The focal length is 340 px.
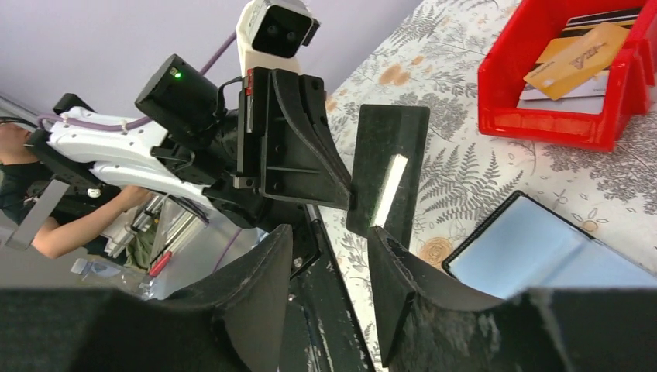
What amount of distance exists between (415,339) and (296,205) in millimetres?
479

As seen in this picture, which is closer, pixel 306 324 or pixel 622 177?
pixel 622 177

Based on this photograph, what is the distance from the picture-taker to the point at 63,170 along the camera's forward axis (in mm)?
472

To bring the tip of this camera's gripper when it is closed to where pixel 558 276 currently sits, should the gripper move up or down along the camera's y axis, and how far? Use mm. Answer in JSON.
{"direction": "down", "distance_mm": 48}

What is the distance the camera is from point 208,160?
366mm

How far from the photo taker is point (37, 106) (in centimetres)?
63.5

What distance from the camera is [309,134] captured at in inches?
9.71

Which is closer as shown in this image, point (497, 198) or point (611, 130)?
point (611, 130)

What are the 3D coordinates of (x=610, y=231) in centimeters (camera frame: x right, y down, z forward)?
(21.4, 3.2, 25.5)

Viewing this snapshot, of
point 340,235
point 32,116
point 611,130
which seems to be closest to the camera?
point 611,130

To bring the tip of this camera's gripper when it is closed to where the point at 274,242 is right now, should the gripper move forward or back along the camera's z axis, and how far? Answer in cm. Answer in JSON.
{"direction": "back", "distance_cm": 3.4}

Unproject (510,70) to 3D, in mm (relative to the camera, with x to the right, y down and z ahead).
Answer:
(185, -123, 343)

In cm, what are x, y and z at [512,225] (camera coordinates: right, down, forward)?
(16.0, 3.2, 29.6)

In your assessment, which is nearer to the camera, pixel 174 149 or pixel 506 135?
pixel 506 135

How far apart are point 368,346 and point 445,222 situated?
154mm

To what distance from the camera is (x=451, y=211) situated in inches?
14.24

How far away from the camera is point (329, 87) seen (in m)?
0.747

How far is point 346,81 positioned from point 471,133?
361 mm

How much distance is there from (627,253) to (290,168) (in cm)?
25.4

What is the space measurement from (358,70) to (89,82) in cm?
51.9

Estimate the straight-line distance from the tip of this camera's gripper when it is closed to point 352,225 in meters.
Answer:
0.078

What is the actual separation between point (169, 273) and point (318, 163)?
2.426 ft

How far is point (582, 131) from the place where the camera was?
27.1 centimetres

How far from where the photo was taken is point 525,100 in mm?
345

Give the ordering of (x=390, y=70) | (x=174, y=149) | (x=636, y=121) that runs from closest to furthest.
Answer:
(x=636, y=121) → (x=174, y=149) → (x=390, y=70)

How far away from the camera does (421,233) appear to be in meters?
0.375

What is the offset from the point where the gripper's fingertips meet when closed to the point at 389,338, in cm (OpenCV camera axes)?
(1.7, 2.3, -5.7)
